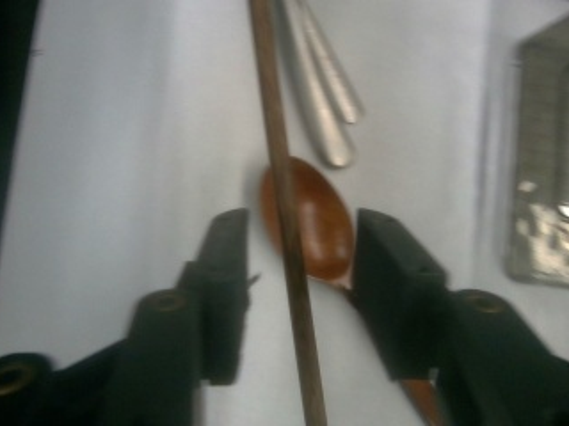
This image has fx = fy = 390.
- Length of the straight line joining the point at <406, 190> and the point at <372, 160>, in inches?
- The distance is about 1.0 in.
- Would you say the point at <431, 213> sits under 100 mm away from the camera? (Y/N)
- N.
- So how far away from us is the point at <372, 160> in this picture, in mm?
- Estimated at 212 mm.
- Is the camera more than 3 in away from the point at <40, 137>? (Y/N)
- Y.
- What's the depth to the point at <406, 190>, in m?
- Its depth is about 0.217 m.
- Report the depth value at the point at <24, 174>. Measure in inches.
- 6.4 in from the camera.
